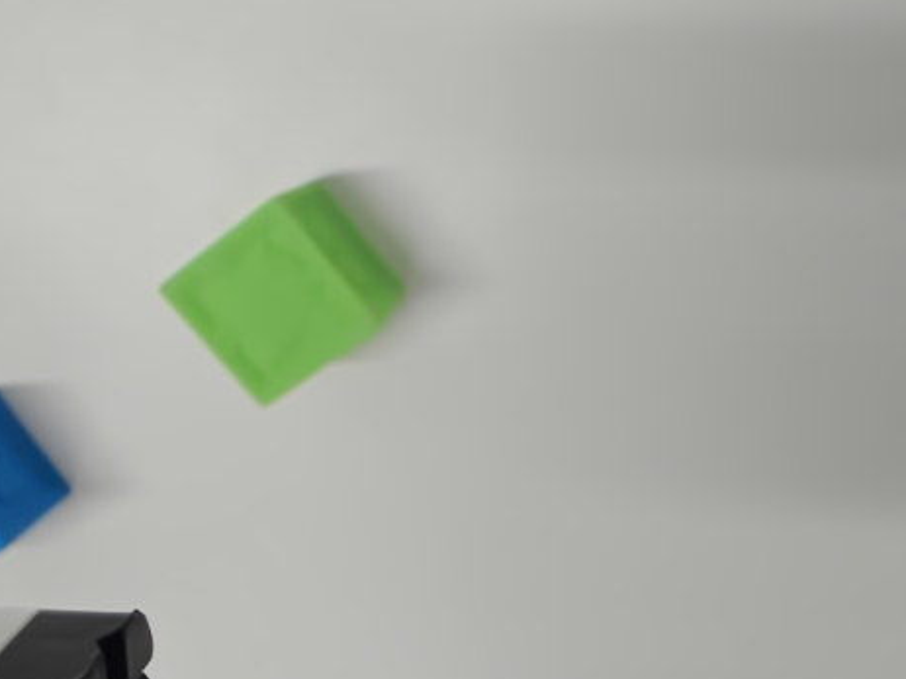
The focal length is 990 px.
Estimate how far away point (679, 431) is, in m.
0.409
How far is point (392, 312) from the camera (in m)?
0.396
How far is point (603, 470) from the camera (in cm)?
41.5
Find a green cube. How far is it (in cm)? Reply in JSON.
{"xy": [292, 290], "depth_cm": 34.4}
